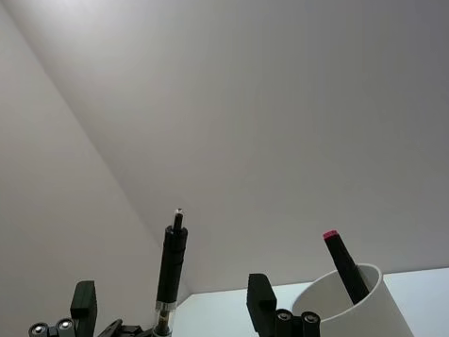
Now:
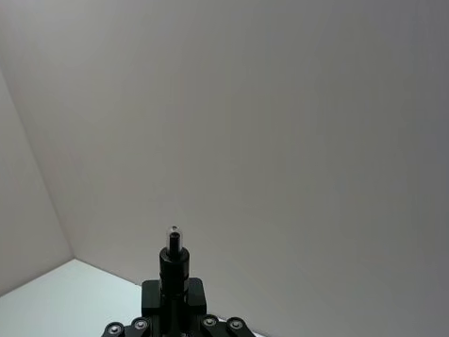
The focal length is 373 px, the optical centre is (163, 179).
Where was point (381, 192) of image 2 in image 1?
[410, 119]
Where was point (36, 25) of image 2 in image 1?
[125, 109]
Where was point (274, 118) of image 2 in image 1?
[321, 102]
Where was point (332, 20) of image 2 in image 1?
[335, 29]
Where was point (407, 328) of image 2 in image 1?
out of view
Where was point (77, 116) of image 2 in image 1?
[170, 164]
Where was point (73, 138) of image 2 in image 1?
[169, 184]
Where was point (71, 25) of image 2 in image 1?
[153, 98]
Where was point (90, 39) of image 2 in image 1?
[170, 103]
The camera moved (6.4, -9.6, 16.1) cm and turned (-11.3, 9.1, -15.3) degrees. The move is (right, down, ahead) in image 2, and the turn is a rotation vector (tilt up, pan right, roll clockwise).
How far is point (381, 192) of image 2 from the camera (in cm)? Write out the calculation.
Same point in image 1: (410, 119)
Lens distortion: small
With the camera's turn undone = (410, 119) rotated by (11.3, -9.1, 15.3) degrees = (355, 108)
Disparity in y = 108 - 192 = -84 px
Pixels from centre = 108 - 179 = -71 px
Depth = (focal length * move down - pixels from centre * move ahead) / disparity = (373 * (-9.6) - (-71) * 16.1) / (-84) = (-3580.8 - (-1143.1)) / (-84) = -2437.7 / (-84) = 29.0 cm
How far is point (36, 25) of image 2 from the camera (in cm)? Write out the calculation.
Same point in image 1: (125, 109)
Lens distortion: small
With the camera's turn undone = (125, 109) rotated by (11.3, -9.1, 15.3) degrees = (92, 10)
Disparity in x = 92 - 36 = 56 px
Pixels from centre = 92 - 163 = -71 px
Depth = (focal length * move right - pixels from centre * move ahead) / disparity = (373 * 6.4 - (-71) * 16.1) / 56 = (2387.2 - (-1143.1)) / 56 = 3530.3 / 56 = 63.0 cm
